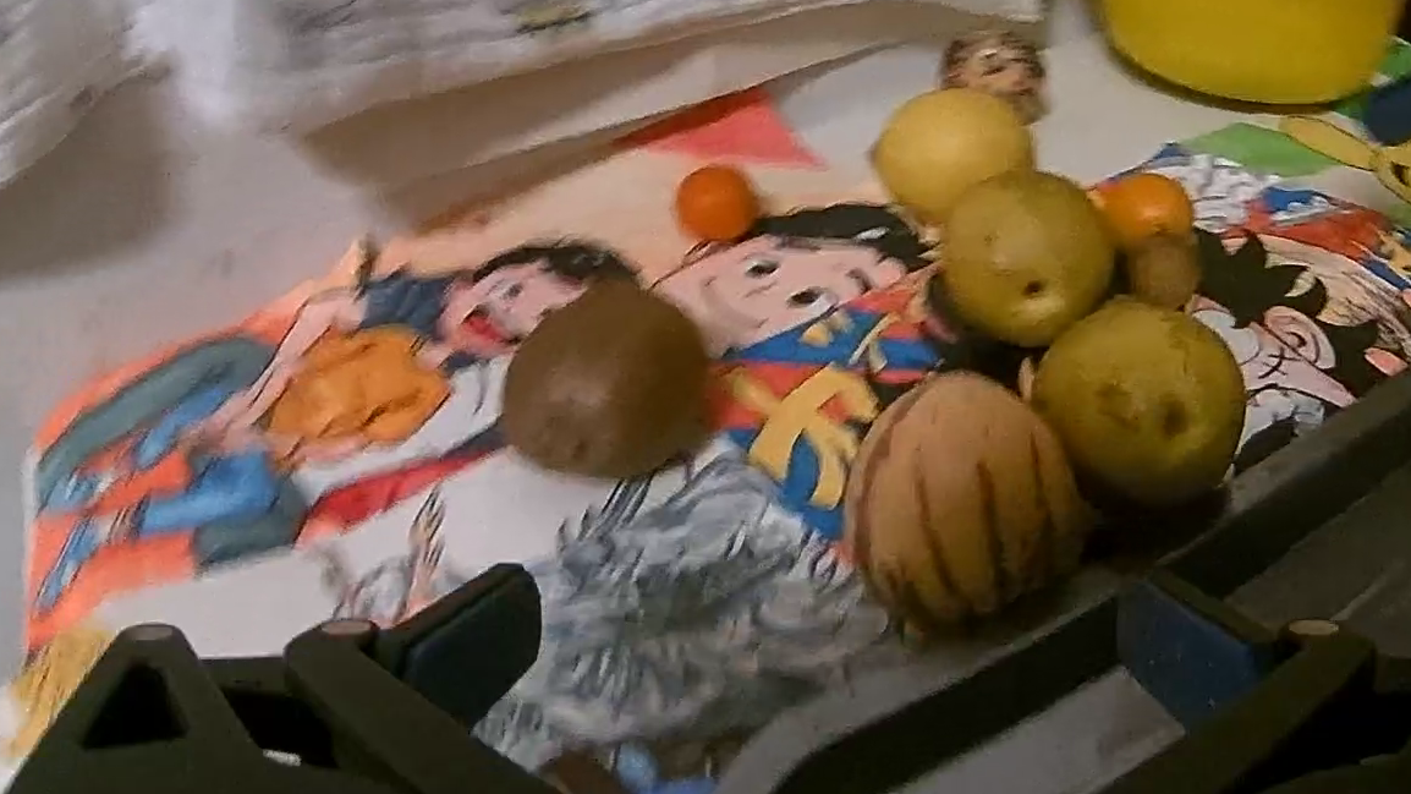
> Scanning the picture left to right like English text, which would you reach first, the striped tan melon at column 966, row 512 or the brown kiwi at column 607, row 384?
The brown kiwi
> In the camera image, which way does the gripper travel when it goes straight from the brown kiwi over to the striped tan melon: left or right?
Right
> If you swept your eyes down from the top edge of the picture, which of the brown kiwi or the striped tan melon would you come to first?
The brown kiwi
